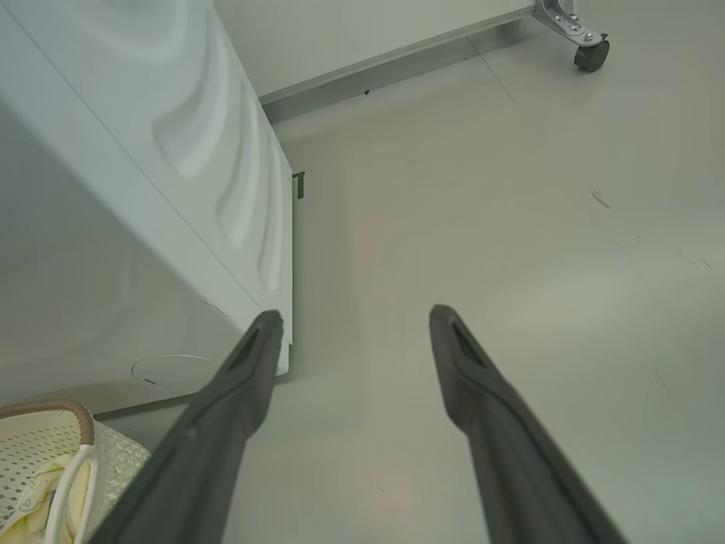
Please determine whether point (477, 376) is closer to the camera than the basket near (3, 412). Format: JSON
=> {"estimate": true}
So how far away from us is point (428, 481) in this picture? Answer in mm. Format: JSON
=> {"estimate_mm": 373}
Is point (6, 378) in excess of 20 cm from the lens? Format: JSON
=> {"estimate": true}
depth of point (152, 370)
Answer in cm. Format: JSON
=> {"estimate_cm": 41.5}
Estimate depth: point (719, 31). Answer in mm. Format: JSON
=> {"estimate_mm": 690}
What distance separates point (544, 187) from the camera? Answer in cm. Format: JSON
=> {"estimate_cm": 57.4}
